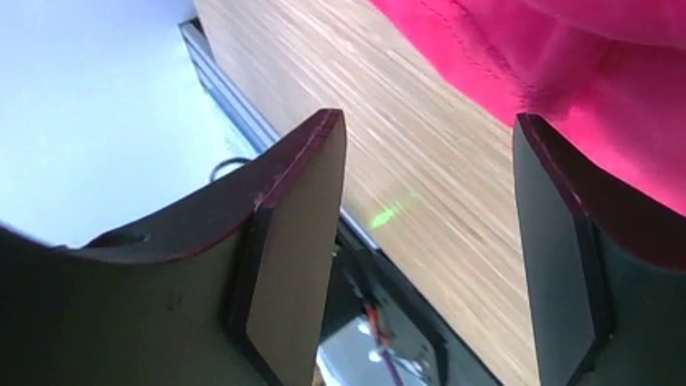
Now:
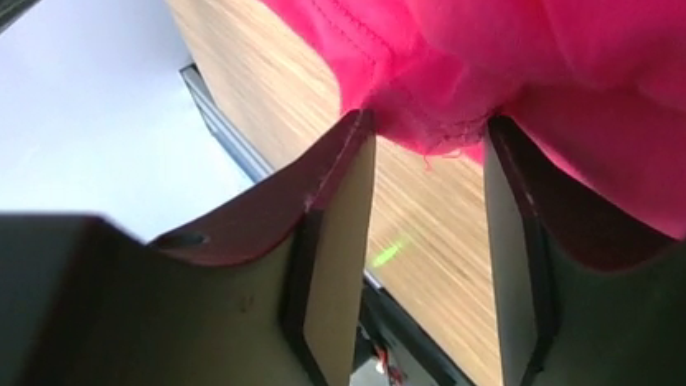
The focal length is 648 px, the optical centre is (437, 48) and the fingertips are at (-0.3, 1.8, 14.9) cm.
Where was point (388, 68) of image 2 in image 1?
[460, 25]
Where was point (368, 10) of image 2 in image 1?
out of view
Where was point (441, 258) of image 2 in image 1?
[453, 219]
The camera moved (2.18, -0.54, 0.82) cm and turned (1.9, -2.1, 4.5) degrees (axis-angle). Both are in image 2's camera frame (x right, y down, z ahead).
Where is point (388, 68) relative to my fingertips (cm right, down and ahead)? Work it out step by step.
In image 1: (460, 25)
Lens distortion: small
Without the rotation = (460, 25) rotated by (-1.9, 2.1, -4.5) degrees = (483, 44)
Shift in x = 483 - 388 = 95 px
Pixels from centre = 483 - 437 = 46 px
Depth = (focal length · move right - pixels from centre · move ahead) / shift = (648 · 2.18 - 46 · 0.82) / 95 = (1412.64 - 37.72) / 95 = 1374.92 / 95 = 14.5 cm
Right of the camera = (x - centre x) · depth / focal length = (388 - 437) · 14.5 / 648 = -1.1 cm
Down from the camera = (y - centre y) · depth / focal length = (68 - 48) · 14.5 / 648 = 0.4 cm
Offset = (right, down, depth) - fingertips = (-1.1, 0.4, 14.5) - (-0.3, 1.8, 14.9) = (-0.8, -1.4, -0.4) cm
Between the fingers? maybe
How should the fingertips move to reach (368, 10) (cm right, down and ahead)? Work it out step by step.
In image 1: out of view, so can't triangulate
Depth by eye ≈ 15.4 cm
Right of the camera = (x - centre x) · depth / focal length = (368 - 437) · 15.4 / 648 = -1.6 cm
Down from the camera = (y - centre y) · depth / focal length = (10 - 48) · 15.4 / 648 = -0.9 cm
Offset = (right, down, depth) - fingertips = (-1.6, -0.9, 15.4) - (-0.3, 1.8, 14.9) = (-1.3, -2.7, 0.5) cm
Between the fingers? no
